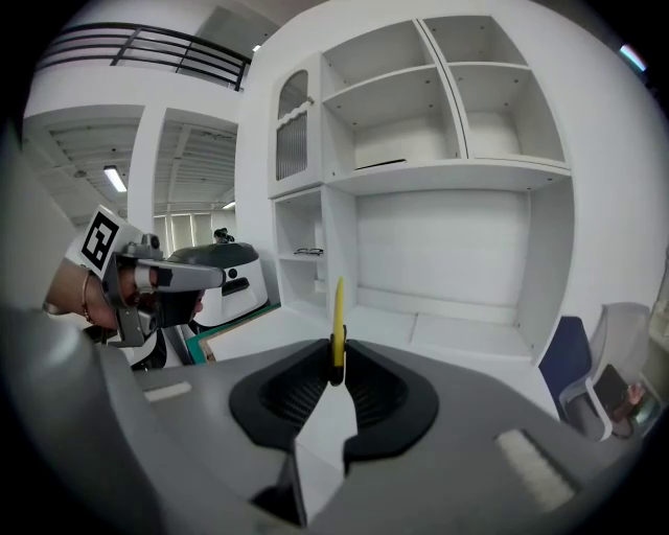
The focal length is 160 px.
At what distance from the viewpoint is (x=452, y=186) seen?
0.435 meters

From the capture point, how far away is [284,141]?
0.522 m

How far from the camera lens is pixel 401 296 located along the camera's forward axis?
2.081 ft

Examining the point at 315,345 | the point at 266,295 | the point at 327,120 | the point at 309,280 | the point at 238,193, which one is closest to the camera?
the point at 315,345

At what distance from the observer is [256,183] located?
1.083 meters

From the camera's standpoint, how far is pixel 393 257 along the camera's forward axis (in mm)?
644

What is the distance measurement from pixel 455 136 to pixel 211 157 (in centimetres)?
342.3

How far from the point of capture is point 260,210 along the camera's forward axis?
3.603 ft

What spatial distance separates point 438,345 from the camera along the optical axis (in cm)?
40.0

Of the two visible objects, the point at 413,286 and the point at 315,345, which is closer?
the point at 315,345

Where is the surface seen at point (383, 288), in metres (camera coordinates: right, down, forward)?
(0.208, 0.113, 0.695)

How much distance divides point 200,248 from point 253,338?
1.964ft

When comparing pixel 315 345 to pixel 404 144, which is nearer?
pixel 315 345

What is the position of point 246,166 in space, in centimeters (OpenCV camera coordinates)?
(-81.0, -86.8, 115.3)

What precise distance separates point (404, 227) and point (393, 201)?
0.379ft

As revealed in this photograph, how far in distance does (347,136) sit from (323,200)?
0.356 meters

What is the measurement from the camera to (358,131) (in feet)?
1.943
